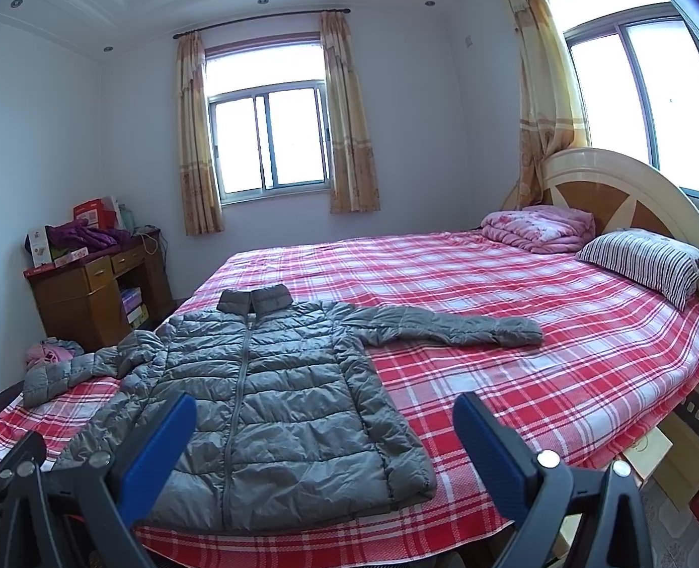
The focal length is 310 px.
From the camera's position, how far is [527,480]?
0.065 m

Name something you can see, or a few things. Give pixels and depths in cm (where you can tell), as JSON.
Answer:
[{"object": "pink folded quilt", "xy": [538, 226], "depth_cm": 127.1}, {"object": "headboard", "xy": [633, 198]}, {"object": "striped pillow", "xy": [648, 261]}]

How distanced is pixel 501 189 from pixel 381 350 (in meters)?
2.133

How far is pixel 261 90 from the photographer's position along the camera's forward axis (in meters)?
2.210

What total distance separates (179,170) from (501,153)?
2.542m

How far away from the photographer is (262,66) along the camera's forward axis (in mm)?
2150

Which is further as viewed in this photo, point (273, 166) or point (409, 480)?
point (273, 166)

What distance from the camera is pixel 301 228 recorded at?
99.41 inches

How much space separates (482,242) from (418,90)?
168.6 centimetres

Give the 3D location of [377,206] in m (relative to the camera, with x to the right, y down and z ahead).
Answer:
(0.236, -0.634, 2.473)

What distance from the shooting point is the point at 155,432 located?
0.080 metres

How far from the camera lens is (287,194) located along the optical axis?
2440mm

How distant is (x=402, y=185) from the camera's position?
99.00 inches

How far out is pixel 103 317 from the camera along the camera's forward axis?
4.639 feet

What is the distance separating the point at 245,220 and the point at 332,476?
96.52 inches

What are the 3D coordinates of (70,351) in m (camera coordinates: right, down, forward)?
(-1.610, 0.365, 1.208)

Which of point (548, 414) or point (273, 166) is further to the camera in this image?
point (273, 166)

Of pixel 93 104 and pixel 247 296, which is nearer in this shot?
pixel 247 296
